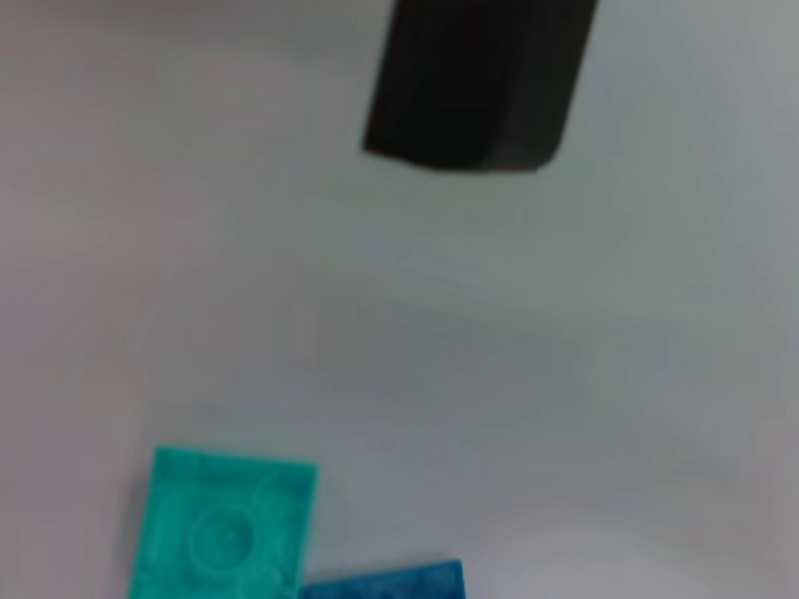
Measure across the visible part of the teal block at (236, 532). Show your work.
Physical size ≈ 3.2 cm
Edges: (141, 521), (306, 541)
Size in the image = √((306 - 141)² + (541 - 521)²) = 166 px
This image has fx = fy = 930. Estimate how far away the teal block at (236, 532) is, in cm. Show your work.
Depth = focal length × physical size / size in the image = 930 × 3.2 / 166 = 17.9 cm
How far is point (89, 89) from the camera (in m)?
0.213
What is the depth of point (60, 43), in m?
0.215
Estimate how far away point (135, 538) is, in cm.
18.9
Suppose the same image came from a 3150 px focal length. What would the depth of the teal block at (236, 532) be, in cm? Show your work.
Depth = focal length × physical size / size in the image = 3150 × 3.2 / 166 = 60.7 cm
